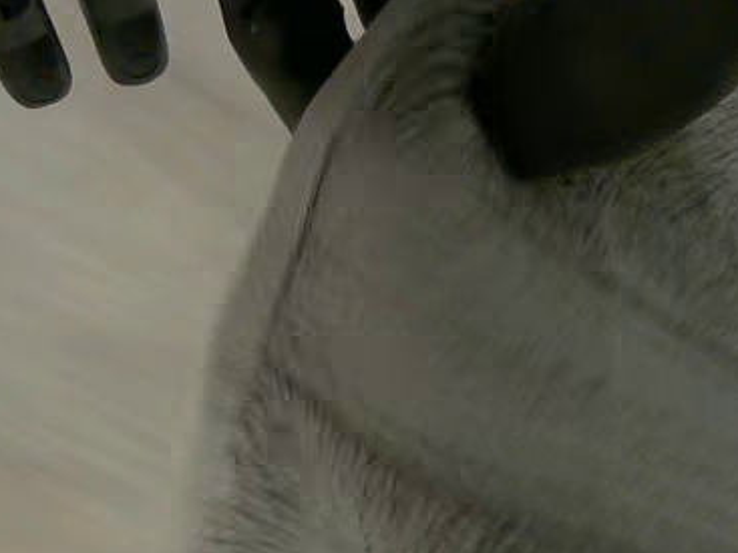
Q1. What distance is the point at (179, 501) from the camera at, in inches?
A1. 22.5

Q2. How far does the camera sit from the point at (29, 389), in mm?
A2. 546

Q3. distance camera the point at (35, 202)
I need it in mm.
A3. 562

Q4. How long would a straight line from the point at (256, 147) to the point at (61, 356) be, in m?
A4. 0.215

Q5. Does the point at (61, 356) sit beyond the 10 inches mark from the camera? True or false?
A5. True.

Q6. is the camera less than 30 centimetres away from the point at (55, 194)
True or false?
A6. False.

